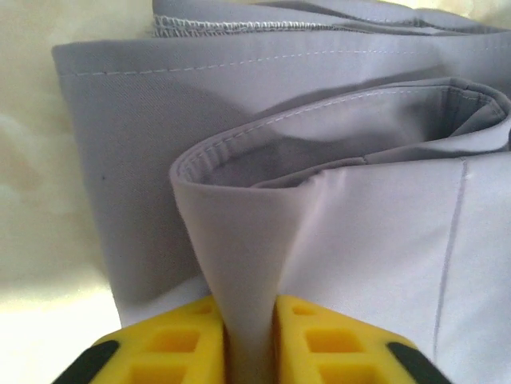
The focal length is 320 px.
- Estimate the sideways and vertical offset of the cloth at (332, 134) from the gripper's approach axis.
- right: 3 cm, then up: 4 cm
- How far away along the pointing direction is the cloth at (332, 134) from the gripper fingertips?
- 5 cm
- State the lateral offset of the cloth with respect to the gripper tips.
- right: 3 cm
